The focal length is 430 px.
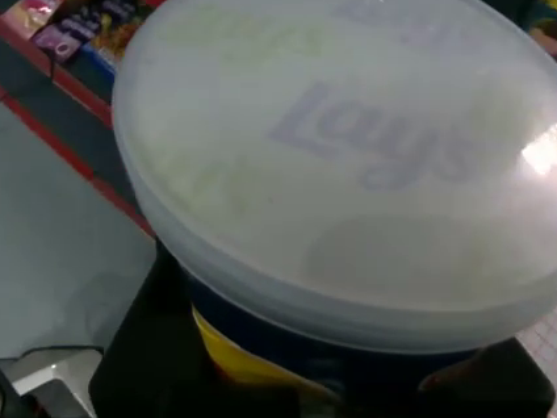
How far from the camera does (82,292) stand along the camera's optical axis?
1196 millimetres

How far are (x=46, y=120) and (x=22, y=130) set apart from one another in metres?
0.16

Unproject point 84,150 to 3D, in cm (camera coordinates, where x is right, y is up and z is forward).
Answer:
(-58.0, 17.4, 127.3)

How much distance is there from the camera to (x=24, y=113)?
1.40 m

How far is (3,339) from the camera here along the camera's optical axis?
1.13m

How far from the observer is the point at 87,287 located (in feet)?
3.95

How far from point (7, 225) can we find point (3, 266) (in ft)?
0.42

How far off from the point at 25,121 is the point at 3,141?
0.315 ft

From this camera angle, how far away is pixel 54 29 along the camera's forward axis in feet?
3.10

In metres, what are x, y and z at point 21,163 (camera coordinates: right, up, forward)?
(-0.828, 0.145, 1.362)

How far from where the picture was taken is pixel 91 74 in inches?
35.70

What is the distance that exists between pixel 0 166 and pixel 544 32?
4.990ft

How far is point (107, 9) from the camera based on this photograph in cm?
98.2

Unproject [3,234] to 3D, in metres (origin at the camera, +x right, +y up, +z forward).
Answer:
(-0.821, -0.077, 1.262)

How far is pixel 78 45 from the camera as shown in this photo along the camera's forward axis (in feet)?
3.03

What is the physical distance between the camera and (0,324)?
115.0 cm

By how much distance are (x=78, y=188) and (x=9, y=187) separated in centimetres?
22.2

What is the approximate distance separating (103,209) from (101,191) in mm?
62
